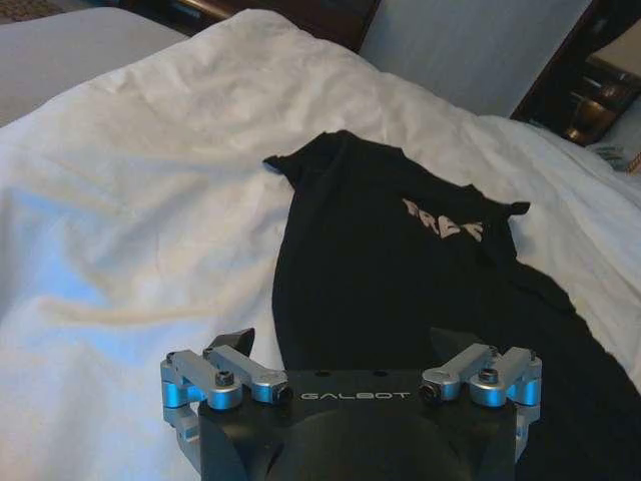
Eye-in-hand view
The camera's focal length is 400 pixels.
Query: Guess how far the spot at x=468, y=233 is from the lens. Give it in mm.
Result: Around 595 millimeters.
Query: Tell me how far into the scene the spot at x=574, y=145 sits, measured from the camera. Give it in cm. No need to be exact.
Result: Close to 149 centimeters.
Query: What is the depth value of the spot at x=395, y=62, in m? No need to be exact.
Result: Looks like 3.33 meters.
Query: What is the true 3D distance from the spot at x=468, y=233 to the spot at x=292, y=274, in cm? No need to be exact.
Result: About 32 centimeters apart.
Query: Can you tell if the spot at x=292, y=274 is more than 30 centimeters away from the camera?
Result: Yes
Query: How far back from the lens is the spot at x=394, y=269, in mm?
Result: Close to 473 millimeters.
